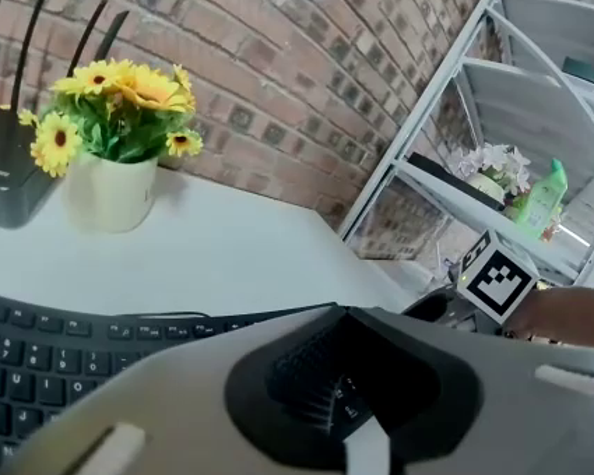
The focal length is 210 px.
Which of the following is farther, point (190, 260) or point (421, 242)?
point (421, 242)

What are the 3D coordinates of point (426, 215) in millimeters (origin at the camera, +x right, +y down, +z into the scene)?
(720, -104, 1029)

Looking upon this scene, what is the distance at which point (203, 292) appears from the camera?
22.5 centimetres

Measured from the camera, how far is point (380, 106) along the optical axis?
0.478 metres

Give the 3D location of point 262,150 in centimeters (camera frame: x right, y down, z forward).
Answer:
(-8.1, -18.8, 44.0)

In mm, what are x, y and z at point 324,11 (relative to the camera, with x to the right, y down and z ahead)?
(31, -446, 277)

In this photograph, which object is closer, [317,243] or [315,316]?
[315,316]

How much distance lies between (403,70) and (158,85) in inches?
23.26

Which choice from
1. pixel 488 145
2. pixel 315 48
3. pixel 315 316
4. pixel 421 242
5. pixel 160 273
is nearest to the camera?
pixel 315 316

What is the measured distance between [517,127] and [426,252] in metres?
0.971

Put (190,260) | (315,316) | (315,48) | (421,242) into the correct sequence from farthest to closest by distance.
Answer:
(421,242), (315,48), (190,260), (315,316)

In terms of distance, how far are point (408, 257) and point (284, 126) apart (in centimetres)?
118.3

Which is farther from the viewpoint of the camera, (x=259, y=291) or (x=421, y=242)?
(x=421, y=242)

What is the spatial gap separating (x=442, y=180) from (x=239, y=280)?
1.810 feet

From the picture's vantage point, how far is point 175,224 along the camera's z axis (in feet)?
0.926

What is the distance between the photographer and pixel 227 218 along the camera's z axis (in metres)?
0.361

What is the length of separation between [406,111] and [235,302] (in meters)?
0.670

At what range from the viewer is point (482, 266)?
0.524ft

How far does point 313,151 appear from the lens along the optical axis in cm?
49.5

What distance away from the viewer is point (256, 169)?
1.527ft

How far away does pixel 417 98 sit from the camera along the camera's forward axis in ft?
1.643

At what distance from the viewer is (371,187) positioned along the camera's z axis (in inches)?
22.98

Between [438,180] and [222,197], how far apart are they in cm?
51.2
